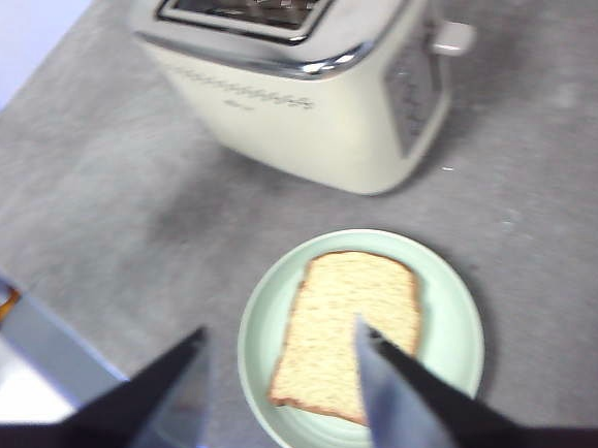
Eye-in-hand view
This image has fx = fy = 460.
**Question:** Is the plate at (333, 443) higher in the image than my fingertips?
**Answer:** No.

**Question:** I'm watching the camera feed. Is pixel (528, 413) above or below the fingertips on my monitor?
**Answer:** In the frame, pixel (528, 413) is below the fingertips.

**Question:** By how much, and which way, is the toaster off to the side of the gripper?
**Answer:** Centering the tool tip on the toaster calls for a sideways translation of 1.0 inches right.

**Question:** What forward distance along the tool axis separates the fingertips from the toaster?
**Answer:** The toaster lies ahead of the gripper tips, along the gripper axis, by 9.3 inches.

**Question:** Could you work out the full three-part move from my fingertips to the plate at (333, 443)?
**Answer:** The displacement from the fingertips to the plate in the end-effector frame is 1.4 inches right, 8.1 inches down and 7.1 inches forward.

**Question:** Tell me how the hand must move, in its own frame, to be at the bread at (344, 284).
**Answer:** Measured from the fingertips in the gripper's frame, the bread at (344, 284) lies 2.0 inches right, 4.2 inches down and 10.4 inches forward.

